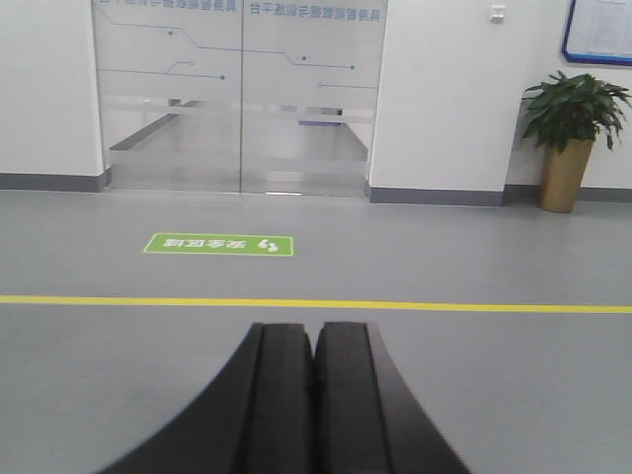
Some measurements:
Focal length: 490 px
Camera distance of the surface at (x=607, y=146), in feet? 11.1 feet.
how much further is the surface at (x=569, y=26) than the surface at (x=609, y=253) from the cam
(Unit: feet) 2.1 feet.
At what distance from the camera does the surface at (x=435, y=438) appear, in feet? 0.3 feet.
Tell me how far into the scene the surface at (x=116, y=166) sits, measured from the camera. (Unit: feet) 10.8 feet.
